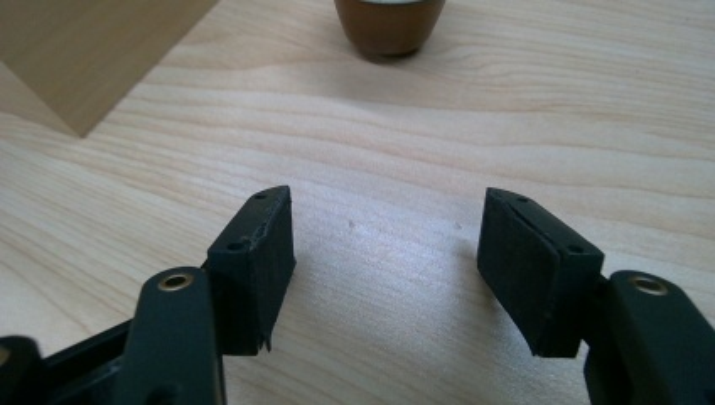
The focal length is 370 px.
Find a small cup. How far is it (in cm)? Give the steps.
Location: (388, 24)
Endpoints: (344, 29), (432, 29)
Size in pixels = 432 - 344 = 88 px
Physical size ≈ 3.5 cm
Distance = focal length · physical size / size in pixels = 370 · 3.5 / 88 = 14.7 cm
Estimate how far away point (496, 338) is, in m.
0.098
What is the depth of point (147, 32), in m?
0.148
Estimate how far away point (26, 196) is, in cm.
12.5
